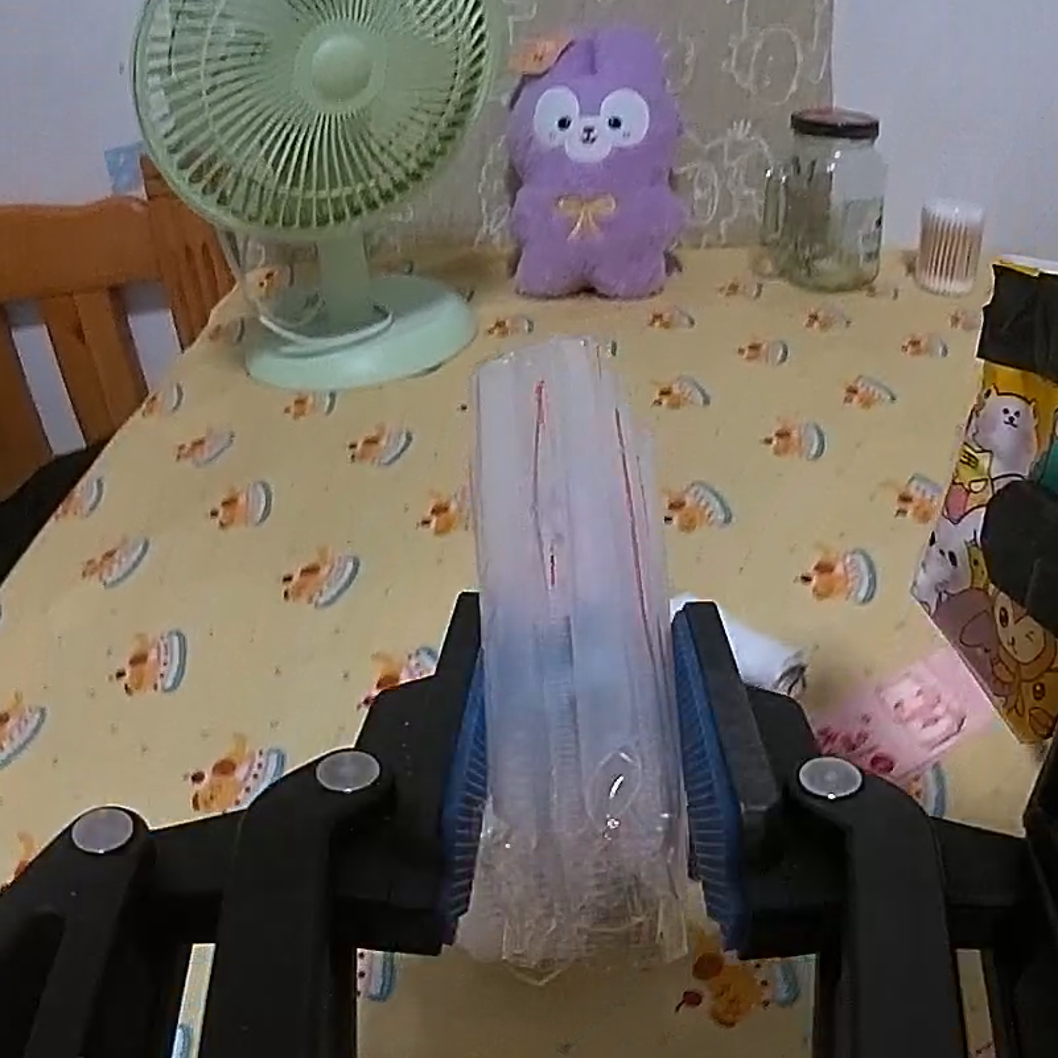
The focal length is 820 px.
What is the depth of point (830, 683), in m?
0.29
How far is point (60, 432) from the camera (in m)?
0.81
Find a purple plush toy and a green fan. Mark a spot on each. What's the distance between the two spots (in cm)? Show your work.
Purple plush toy: pixel (595, 126), depth ≈ 61.3 cm
Green fan: pixel (316, 42), depth ≈ 38.8 cm
Offset in the image plane ≈ 15.5 cm
Depth offset = 61.3 - 38.8 = 22.5 cm
Total distance = √(offset in the image plane² + depth offset²) = √(15.5² + 22.5²) = 27.3 cm
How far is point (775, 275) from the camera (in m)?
0.69
